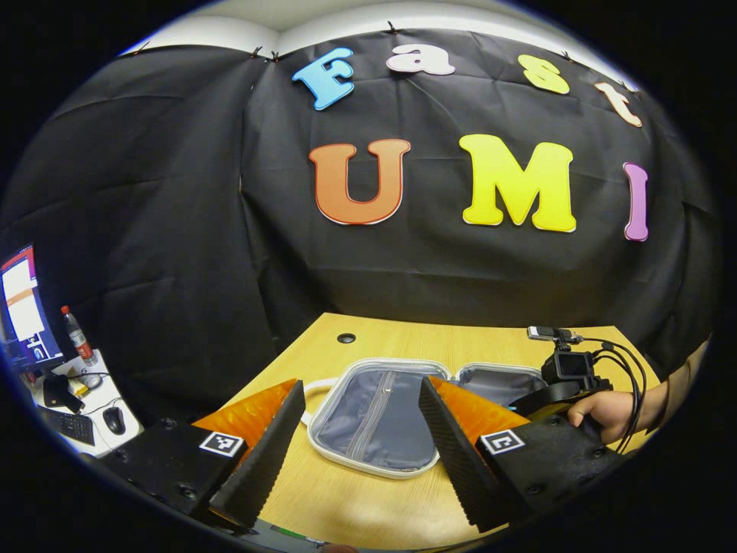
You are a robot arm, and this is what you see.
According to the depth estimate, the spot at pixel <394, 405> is 343 mm from the camera.
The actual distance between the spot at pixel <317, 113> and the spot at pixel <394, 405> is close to 896 mm.
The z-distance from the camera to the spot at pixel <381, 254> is 678 mm.
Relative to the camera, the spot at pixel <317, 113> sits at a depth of 601 mm.
